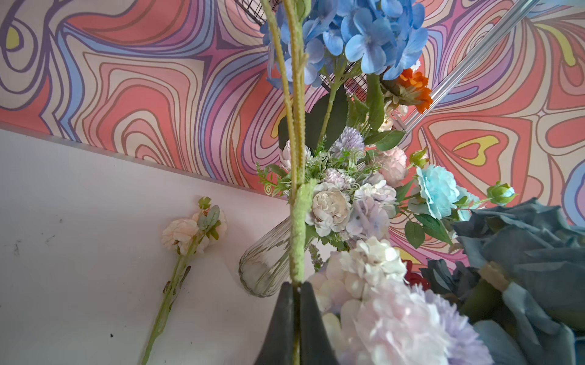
Which is nearest the camera out of the spot at pixel (52,200) and the spot at pixel (102,174)? Use a full sentence.
Looking at the spot at pixel (52,200) and the spot at pixel (102,174), what sits nearer the lens is the spot at pixel (52,200).
Which is nearest the camera out of the spot at pixel (189,331) and the peach flower located at (189,232)? Use a full sentence.
Looking at the spot at pixel (189,331) and the peach flower located at (189,232), what sits nearer the lens is the spot at pixel (189,331).
Which is nearest the camera out of the spot at pixel (58,125) and the spot at pixel (430,149)? Use a full sentence.
Looking at the spot at pixel (58,125) and the spot at pixel (430,149), what sits nearer the lens is the spot at pixel (58,125).
Which is nearest the camera out of the spot at pixel (240,124) and the spot at pixel (268,303)? Use a full sentence.
Looking at the spot at pixel (240,124) and the spot at pixel (268,303), what sits nearer the lens is the spot at pixel (268,303).
How long would a straight line from the spot at pixel (268,303) to the peach flower located at (189,232) be? Use a full sentence.
The 3D distance between the spot at pixel (268,303) and the peach flower located at (189,232) comes to 21.1 centimetres.
Distance between the spot at pixel (240,124) and the spot at pixel (102,174) please
Use a full sentence.
Taking depth into account, the spot at pixel (240,124) and the spot at pixel (102,174) are 30.5 centimetres apart.
Measure the spot at pixel (58,125) to the spot at pixel (430,149), straight line. Use a full sentence.
The spot at pixel (430,149) lies at a distance from the spot at pixel (58,125) of about 101.0 centimetres.
